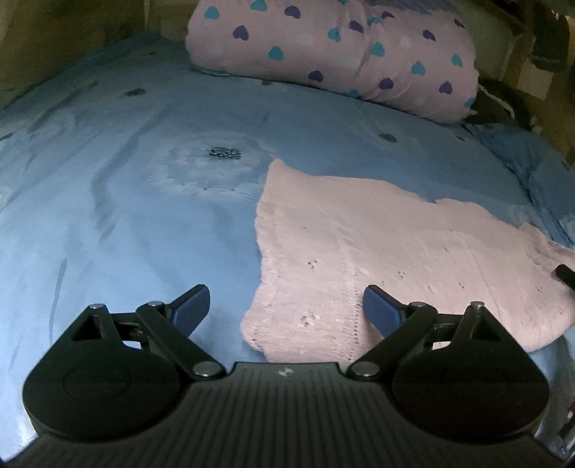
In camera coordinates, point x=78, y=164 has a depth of 28.4 centimetres.
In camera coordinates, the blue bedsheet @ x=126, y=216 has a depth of 23.9 centimetres.
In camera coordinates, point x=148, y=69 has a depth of 66.5 centimetres.
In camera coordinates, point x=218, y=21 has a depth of 52.5 centimetres.
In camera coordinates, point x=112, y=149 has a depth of 31.9 centimetres.
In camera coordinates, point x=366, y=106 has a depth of 65.5 centimetres.
